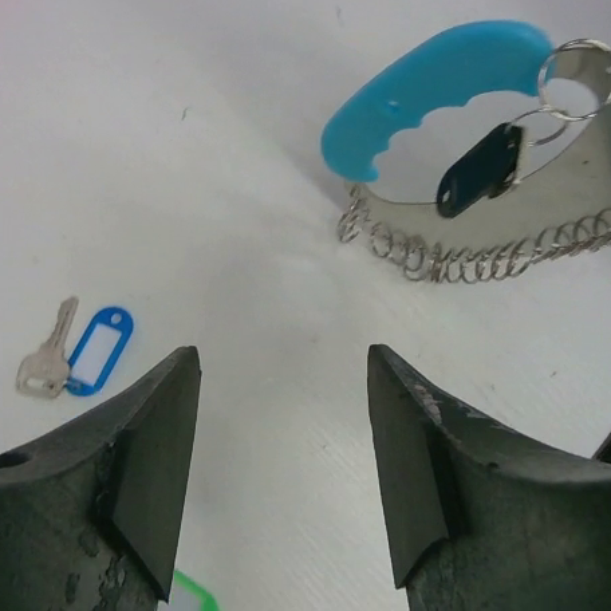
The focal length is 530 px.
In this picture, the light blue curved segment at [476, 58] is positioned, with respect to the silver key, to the right.
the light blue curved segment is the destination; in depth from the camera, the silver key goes closer
